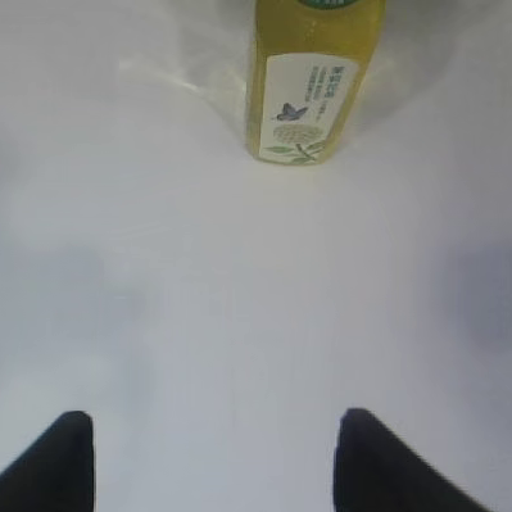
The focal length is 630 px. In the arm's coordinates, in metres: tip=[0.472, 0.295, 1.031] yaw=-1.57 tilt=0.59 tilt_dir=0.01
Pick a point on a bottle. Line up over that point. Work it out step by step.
Bottle: at (313, 45)
Where the gripper would land: (210, 440)
Gap right in the picture: about 0.046 m
Gap up in the picture: about 0.178 m
Picture right, in the arm's axes = (cos(yaw), sin(yaw)) = (cos(-1.57), sin(-1.57)) = (0.001, -1.000)
Picture up, in the arm's axes = (-sin(yaw), cos(yaw)) = (1.000, 0.001)
Move = gap right * picture right + gap up * picture up = 0.046 * (0.001, -1.000) + 0.178 * (1.000, 0.001) = (0.178, -0.046) m
New position = tip + move = (0.472, 0.295) + (0.178, -0.046) = (0.650, 0.249) m
Distance to move = sqrt(0.178^2 + (-0.046)^2) = 0.184 m
Lined up to begin with (within 0.02 m)? 0.184 >= 0.02, so no
